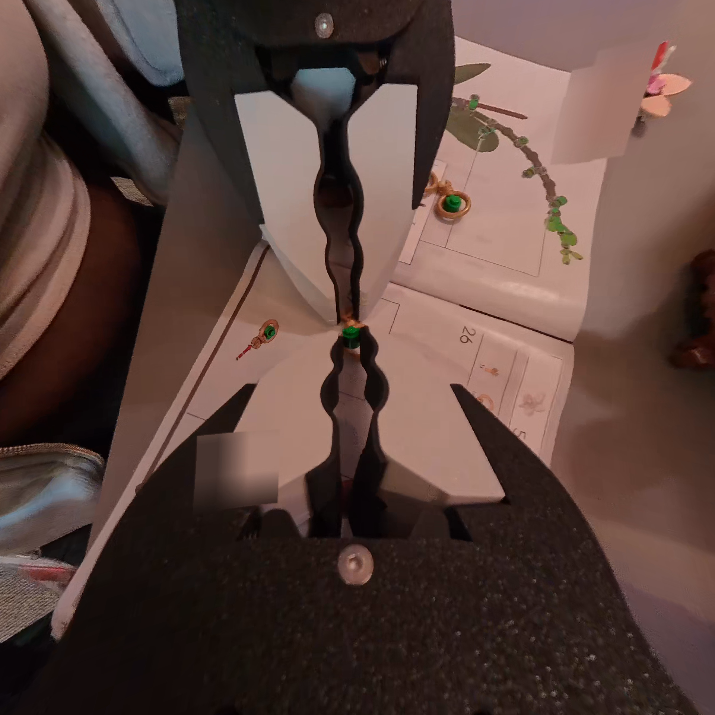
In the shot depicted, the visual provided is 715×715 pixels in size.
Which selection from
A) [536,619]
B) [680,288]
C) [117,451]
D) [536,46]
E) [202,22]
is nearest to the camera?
[536,619]

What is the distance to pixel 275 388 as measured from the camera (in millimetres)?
92

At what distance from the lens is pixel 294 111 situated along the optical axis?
0.11 metres

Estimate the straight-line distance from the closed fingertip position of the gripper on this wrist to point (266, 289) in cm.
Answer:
5.7

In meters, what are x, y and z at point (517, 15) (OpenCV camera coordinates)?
(0.120, -0.255, 0.224)

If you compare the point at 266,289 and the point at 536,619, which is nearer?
the point at 536,619

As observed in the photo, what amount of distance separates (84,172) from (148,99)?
0.305ft

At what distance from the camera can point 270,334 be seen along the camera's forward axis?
155 millimetres

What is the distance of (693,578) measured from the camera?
0.415 feet

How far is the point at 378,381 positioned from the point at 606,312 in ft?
0.47

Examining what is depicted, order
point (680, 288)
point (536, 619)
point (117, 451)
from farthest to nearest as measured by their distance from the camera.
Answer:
1. point (680, 288)
2. point (117, 451)
3. point (536, 619)

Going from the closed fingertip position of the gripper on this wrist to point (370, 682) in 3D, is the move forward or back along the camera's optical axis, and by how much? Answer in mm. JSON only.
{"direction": "back", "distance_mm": 105}

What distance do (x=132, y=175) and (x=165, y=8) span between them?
0.11 m

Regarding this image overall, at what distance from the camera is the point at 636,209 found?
178 millimetres

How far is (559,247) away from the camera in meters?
0.17

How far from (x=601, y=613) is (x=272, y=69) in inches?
6.36

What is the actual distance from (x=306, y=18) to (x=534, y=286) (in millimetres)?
149

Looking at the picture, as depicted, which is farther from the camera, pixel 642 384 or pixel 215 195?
pixel 215 195

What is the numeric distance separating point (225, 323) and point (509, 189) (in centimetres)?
18.3

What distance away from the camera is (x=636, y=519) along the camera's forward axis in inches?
5.22

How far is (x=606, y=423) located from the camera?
0.14 m

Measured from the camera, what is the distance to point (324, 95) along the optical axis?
4.75 inches

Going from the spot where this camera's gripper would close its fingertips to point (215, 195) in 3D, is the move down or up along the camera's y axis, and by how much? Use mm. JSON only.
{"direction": "up", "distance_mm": 86}

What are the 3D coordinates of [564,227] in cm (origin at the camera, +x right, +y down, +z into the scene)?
(12.0, -7.5, 17.4)

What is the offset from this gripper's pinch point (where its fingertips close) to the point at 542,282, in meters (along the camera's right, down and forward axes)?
(0.103, -0.031, 0.021)

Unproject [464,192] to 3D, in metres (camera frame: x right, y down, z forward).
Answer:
(0.065, -0.099, 0.180)

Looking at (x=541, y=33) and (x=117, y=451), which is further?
(x=541, y=33)
